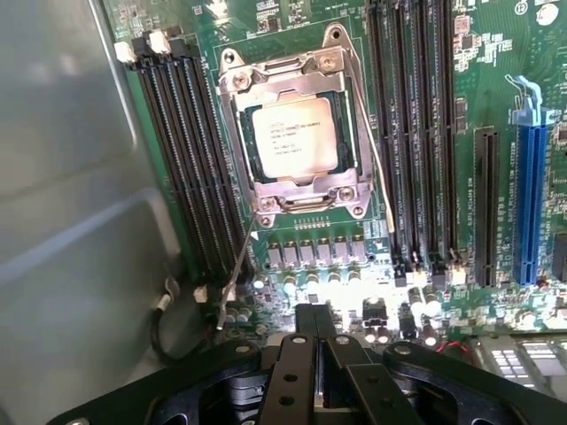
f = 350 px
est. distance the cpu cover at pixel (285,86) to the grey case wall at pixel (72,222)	12 cm.
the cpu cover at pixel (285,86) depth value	18 cm.
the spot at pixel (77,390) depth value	15 cm.
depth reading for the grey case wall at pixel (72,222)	15 cm.
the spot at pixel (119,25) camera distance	19 cm.
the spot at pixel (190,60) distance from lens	18 cm.
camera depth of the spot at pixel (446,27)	16 cm.
